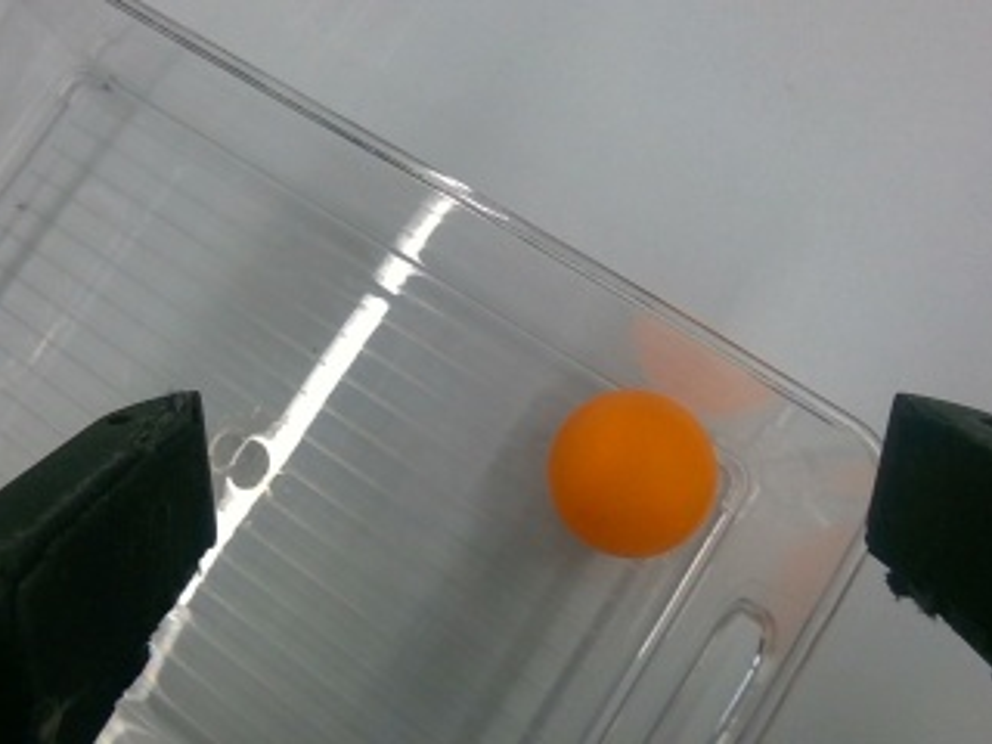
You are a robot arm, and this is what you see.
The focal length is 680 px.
Question: Tell me if the orange ball at 633,457 would slide into a 0.08 m opening without touching the sides. True or false?
Answer: True

Question: Say the depth of the orange ball at 633,457. [m]
Answer: 0.156 m

